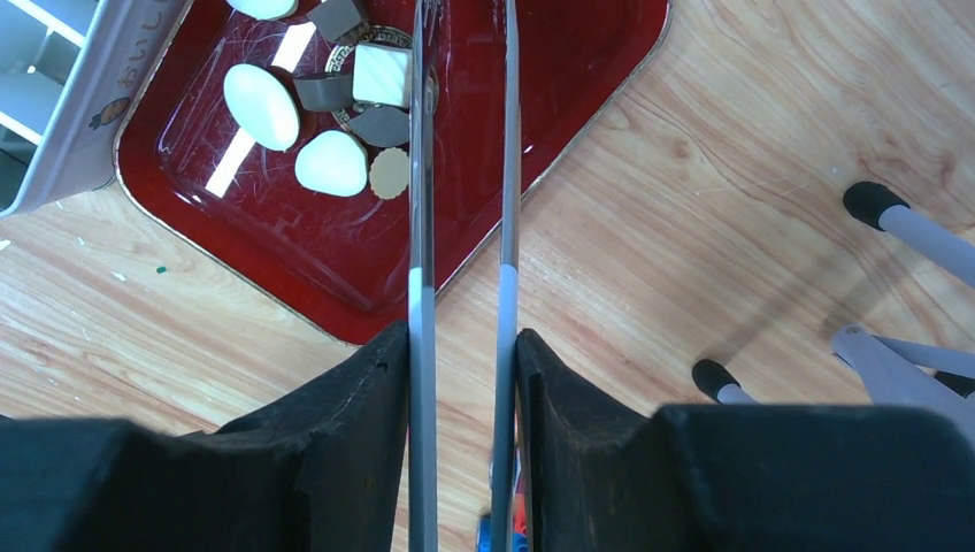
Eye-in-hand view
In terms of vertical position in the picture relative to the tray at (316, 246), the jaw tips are further down.
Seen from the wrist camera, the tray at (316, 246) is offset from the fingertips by 8.5cm left.
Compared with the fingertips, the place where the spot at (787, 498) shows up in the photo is lower.
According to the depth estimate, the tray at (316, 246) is 26.9cm from the camera.
